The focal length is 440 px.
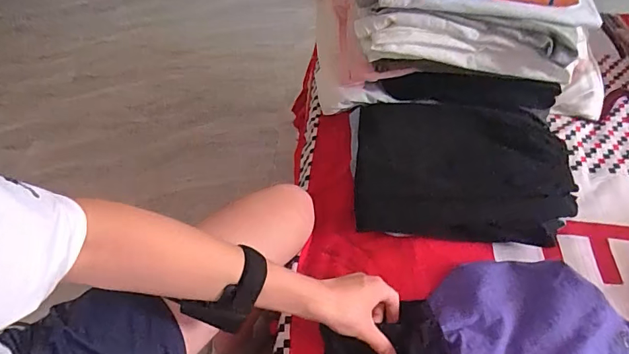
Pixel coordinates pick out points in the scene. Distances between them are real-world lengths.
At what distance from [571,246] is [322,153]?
0.418 meters

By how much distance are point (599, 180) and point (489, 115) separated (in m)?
0.215

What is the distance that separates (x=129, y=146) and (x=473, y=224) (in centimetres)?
127.6

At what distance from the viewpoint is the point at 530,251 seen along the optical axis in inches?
24.54

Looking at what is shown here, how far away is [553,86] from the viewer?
73.3 centimetres

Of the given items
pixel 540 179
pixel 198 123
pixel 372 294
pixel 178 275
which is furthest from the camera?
pixel 198 123

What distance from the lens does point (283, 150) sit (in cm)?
138.9

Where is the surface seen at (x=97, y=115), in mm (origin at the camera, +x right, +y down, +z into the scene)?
(-799, -225, 1604)

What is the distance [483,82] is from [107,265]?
0.648 m

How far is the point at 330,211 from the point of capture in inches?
26.80

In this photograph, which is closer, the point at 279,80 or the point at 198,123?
the point at 198,123

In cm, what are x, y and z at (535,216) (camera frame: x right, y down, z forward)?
(30.4, 5.5, 59.9)

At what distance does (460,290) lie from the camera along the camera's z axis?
1.856 ft

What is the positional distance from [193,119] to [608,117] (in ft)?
3.999

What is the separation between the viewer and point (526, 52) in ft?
2.112

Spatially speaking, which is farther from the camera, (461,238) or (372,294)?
(461,238)

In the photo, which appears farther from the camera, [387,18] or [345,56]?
[345,56]

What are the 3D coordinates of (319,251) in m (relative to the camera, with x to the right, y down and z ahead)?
(0.008, 0.115, 0.668)

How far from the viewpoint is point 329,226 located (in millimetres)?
670

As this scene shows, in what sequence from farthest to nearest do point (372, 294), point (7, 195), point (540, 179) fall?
point (540, 179)
point (372, 294)
point (7, 195)

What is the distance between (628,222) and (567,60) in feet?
0.872

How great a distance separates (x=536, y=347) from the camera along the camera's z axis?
0.501m

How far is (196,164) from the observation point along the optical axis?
4.629 feet
